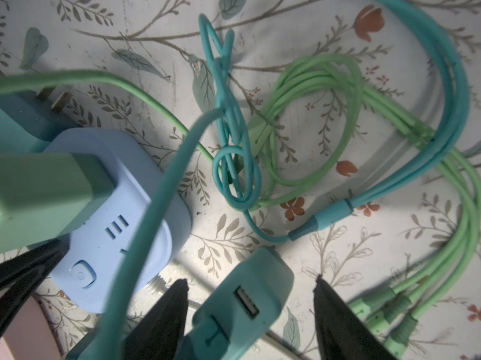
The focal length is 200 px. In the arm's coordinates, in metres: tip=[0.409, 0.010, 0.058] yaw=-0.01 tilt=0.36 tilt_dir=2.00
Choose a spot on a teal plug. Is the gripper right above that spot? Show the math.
Teal plug: pixel (236, 315)
Going straight down, the gripper lands at: (259, 242)
Gap right in the image ≈ -0.004 m
Gap up in the image ≈ -0.004 m
Image right, in the arm's axes = (cos(yaw), sin(yaw)) = (cos(-0.01), sin(-0.01)) = (1.000, -0.010)
Image up, in the arm's axes = (-sin(yaw), cos(yaw)) = (0.010, 1.000)
Move = gap right · image right + gap up · image up = -0.004 · (1.000, -0.010) + (-0.004) · (0.010, 1.000) = (-0.004, -0.004) m
Target = tip + move = (0.409, 0.010) + (-0.004, -0.004) = (0.405, 0.006) m
Length of the move = √((-0.004)² + (-0.004)²) = 0.006 m
Lined up (within 0.02 m)? 0.006 < 0.02, so yes
